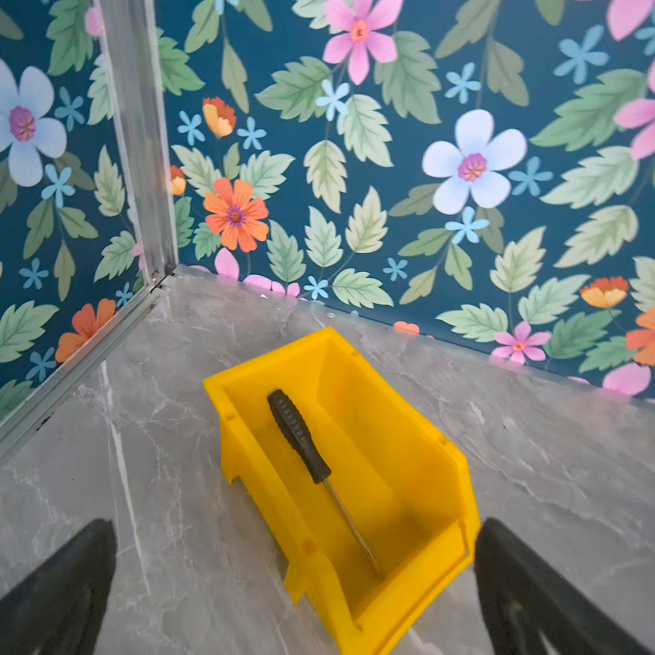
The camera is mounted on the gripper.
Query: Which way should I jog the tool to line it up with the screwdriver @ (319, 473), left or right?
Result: Easy: right.
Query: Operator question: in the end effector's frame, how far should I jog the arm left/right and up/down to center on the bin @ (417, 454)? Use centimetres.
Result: To center the bin @ (417, 454) on the tool axis, the gripper moves 8.9 cm to the right and 11.1 cm down.
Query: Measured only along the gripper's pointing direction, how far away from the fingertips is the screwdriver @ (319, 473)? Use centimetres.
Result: 14.9 cm forward.
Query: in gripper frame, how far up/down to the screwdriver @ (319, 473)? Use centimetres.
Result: The up/down move of the end effector in its own frame that lines it up with the screwdriver @ (319, 473) is 13.6 cm down.
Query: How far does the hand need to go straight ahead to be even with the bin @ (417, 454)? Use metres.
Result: Roughly 0.141 m ahead of the tips.
